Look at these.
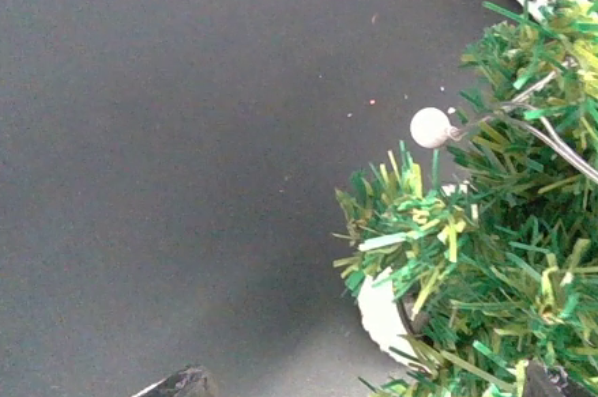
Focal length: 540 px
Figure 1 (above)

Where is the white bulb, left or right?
right

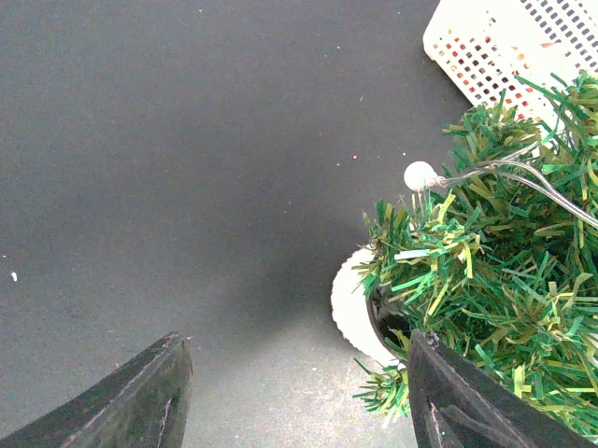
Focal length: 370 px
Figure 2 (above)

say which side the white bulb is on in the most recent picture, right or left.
right

